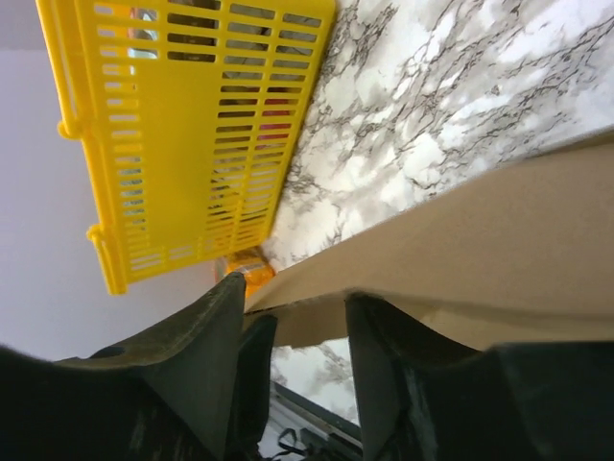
(1) Say the depth of pixel <441, 107>. Use mm. Use a full sentence.
Solution: In this image, the depth of pixel <441, 107> is roughly 267 mm.
(2) Tell me the distance from the camera to pixel <94, 98>. Use mm. Use a full sentence.
Solution: The estimated depth of pixel <94, 98> from the camera is 298 mm.
(3) Depth estimate for pixel <267, 188>, please. Use mm. Use a full sentence.
Solution: The estimated depth of pixel <267, 188> from the camera is 510 mm.
